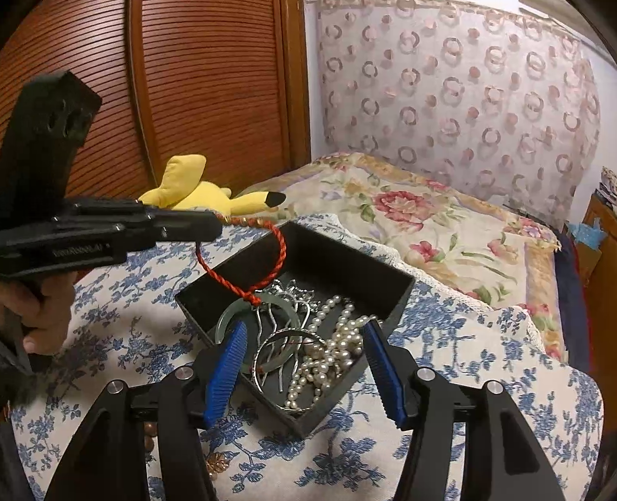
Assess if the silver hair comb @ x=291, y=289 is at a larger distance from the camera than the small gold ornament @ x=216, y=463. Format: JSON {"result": true}
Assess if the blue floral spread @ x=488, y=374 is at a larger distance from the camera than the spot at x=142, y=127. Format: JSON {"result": false}
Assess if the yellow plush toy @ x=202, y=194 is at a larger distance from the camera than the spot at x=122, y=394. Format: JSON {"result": true}
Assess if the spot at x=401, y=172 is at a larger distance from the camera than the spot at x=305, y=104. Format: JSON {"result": false}
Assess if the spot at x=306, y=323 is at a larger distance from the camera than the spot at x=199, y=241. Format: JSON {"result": true}
